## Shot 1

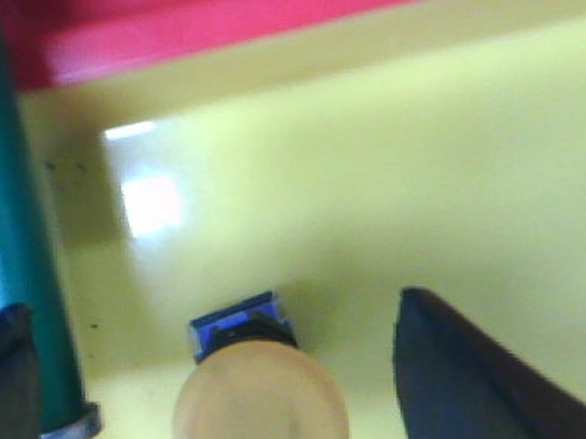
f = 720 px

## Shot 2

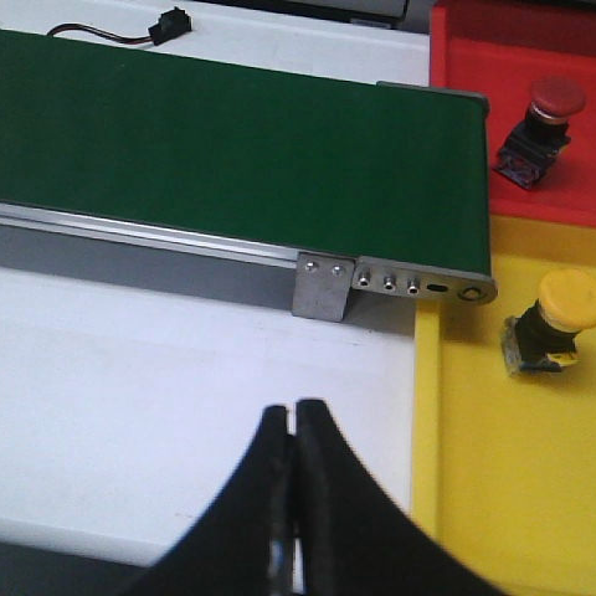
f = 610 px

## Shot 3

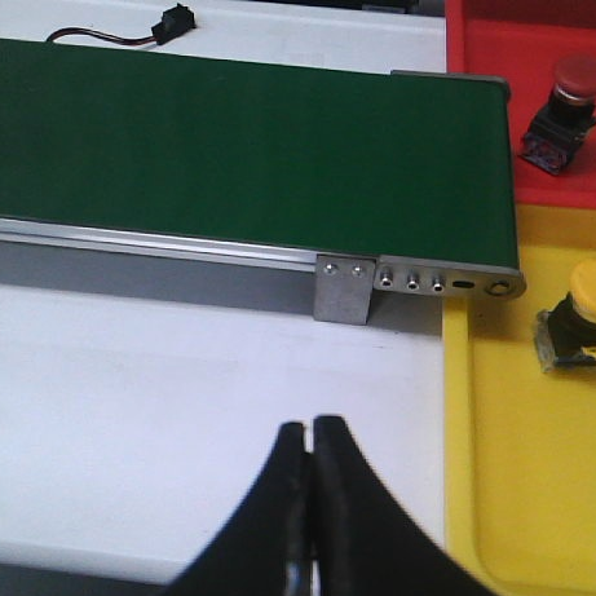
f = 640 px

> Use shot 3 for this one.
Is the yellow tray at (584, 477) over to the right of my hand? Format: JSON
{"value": true}
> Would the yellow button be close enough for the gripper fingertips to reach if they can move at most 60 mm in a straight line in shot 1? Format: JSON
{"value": true}
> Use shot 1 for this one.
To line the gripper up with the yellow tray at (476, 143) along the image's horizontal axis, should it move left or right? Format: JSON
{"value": "right"}
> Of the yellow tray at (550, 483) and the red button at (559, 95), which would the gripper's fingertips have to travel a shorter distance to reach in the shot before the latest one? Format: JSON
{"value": "yellow tray"}
